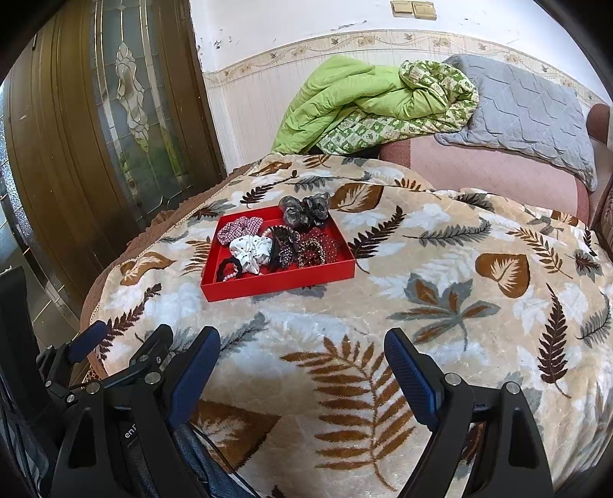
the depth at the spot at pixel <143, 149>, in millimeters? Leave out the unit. 746
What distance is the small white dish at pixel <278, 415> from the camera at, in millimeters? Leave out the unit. No small white dish in view.
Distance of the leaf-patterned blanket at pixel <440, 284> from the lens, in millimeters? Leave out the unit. 319
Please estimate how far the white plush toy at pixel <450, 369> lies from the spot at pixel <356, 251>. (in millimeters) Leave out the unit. White plush toy not found.
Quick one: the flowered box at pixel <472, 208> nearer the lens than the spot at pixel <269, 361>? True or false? No flowered box in view.
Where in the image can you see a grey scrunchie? <304, 211>
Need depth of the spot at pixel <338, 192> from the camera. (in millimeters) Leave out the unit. 567
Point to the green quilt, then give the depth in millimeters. <367, 104>, 588 millimeters
